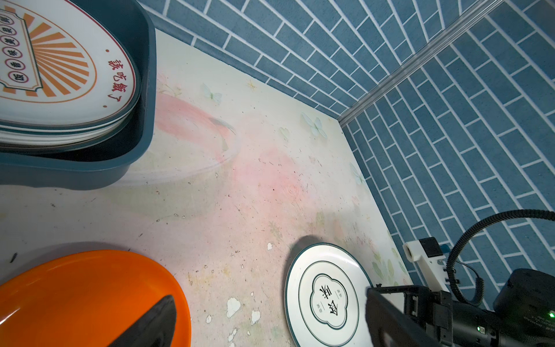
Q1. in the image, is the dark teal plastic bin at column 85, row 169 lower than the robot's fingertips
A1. no

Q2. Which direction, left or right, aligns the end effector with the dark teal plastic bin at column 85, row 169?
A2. left

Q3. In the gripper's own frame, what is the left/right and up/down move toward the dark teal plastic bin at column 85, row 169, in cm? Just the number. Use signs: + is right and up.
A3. (-13.6, 3.6)

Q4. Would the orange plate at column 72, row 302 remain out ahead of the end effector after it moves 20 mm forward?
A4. yes

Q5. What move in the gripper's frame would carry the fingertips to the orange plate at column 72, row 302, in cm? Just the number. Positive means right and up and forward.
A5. (-15.8, -5.8, 4.2)

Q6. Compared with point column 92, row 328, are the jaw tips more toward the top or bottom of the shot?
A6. top

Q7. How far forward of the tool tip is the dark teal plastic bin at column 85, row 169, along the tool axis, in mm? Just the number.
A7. 76

